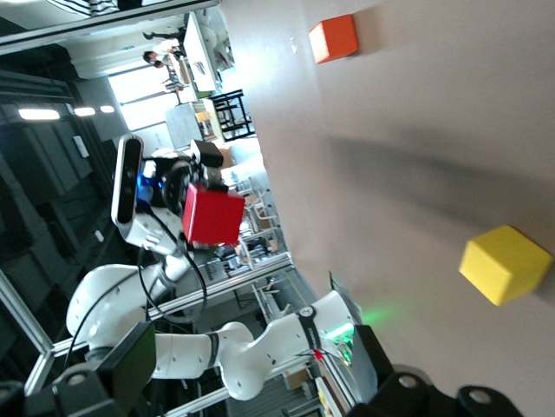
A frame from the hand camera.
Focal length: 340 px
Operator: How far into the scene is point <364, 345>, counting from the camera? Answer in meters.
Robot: 0.129 m
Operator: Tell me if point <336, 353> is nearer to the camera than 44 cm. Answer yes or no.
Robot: No
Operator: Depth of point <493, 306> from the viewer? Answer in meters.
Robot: 0.391 m
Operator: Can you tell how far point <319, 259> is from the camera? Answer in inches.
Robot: 42.7 in
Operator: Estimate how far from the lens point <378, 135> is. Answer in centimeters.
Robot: 50.6 cm
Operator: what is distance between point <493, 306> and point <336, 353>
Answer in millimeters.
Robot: 646 mm
